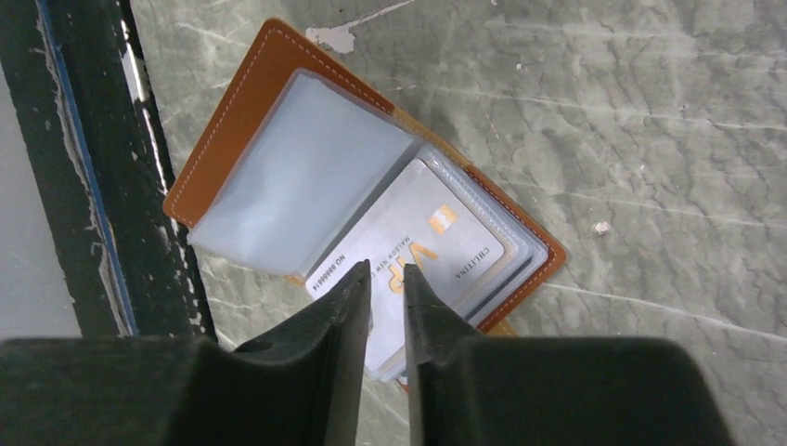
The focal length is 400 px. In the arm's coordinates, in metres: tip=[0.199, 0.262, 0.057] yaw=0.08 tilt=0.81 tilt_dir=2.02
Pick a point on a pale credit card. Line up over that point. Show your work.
Pale credit card: at (427, 242)
Where the gripper would land: (409, 257)
Offset right in the picture ≈ 0.008 m
Offset up in the picture ≈ 0.007 m
Picture right, in the arm's axes = (cos(yaw), sin(yaw)) = (cos(0.08), sin(0.08)) = (0.997, 0.080)
Picture up, in the arm's axes = (-sin(yaw), cos(yaw)) = (-0.080, 0.997)
Move = offset right × picture right + offset up × picture up = 0.008 × (0.997, 0.080) + 0.007 × (-0.080, 0.997) = (0.007, 0.008) m
Target = tip + move = (0.199, 0.262) + (0.007, 0.008) = (0.206, 0.270) m
Distance to move = √(0.007² + 0.008²) = 0.011 m
Lined up to begin with (within 0.02 m)? 0.011 < 0.02, so yes
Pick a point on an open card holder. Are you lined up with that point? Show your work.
Open card holder: at (237, 102)
Where the gripper would land: (409, 257)
Offset right in the picture ≈ -0.062 m
Offset up in the picture ≈ 0.064 m
Picture right, in the arm's axes = (cos(yaw), sin(yaw)) = (cos(0.08), sin(0.08)) = (0.997, 0.080)
Picture up, in the arm's axes = (-sin(yaw), cos(yaw)) = (-0.080, 0.997)
Move = offset right × picture right + offset up × picture up = -0.062 × (0.997, 0.080) + 0.064 × (-0.080, 0.997) = (-0.067, 0.059) m
Target = tip + move = (0.199, 0.262) + (-0.067, 0.059) = (0.132, 0.321) m
Distance to move = √((-0.067)² + 0.059²) = 0.089 m
Lined up (within 0.02 m)? 0.089 ≥ 0.02, so no
